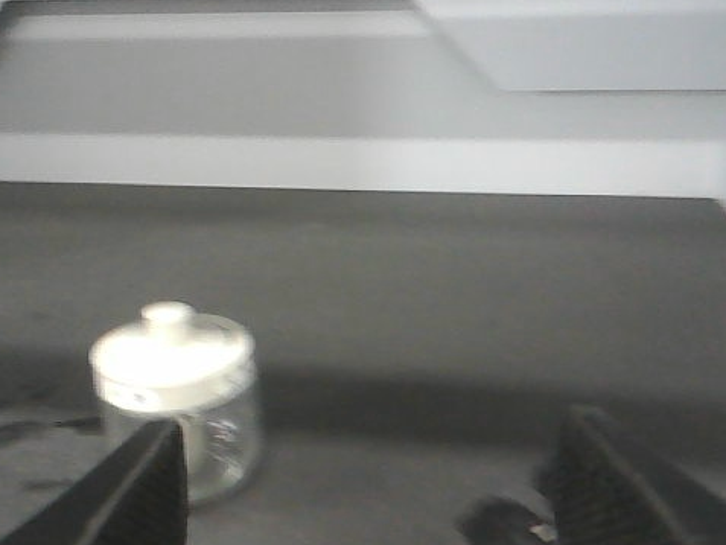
> How much distance separates the camera from pixel x=119, y=267?
The camera is 75.2 centimeters from pixel x=119, y=267.
> Pixel x=448, y=145 from the jar near x=175, y=402, distance?
roughly 66.1 centimeters
> Okay, pixel x=312, y=360 versus the jar near x=175, y=402: which one's closer to the camera?
The jar near x=175, y=402 is closest.
> Let me know how far beyond pixel x=323, y=498 pixel x=448, y=145 sits along the viewing direction.
Around 55.1 centimeters deeper.
> Which one is closer up, pixel x=595, y=238 or pixel x=375, y=530?
Pixel x=375, y=530 is nearer the lens.
> Guess how far pixel x=343, y=50 is from the lens.
Pixel x=343, y=50 sits about 91.8 centimeters away.
> How far apart, point to point, are pixel x=119, y=267 and pixel x=595, y=238?
I'd say 48.9 centimeters.
